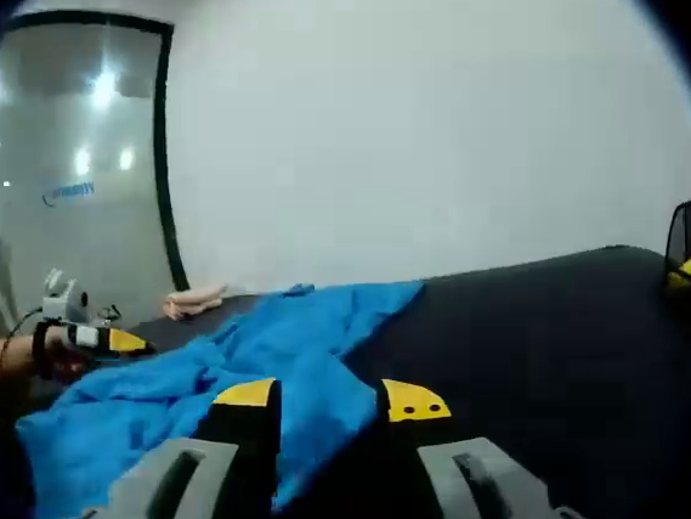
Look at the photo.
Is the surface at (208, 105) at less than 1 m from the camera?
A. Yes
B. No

A. Yes

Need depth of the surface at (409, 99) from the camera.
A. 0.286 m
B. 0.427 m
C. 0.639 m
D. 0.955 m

B. 0.427 m

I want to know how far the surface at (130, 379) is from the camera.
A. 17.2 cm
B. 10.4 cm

A. 17.2 cm

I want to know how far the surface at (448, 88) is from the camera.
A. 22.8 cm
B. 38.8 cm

B. 38.8 cm

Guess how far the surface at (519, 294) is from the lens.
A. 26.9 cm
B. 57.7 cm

A. 26.9 cm

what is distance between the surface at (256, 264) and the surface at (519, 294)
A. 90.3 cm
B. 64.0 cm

B. 64.0 cm

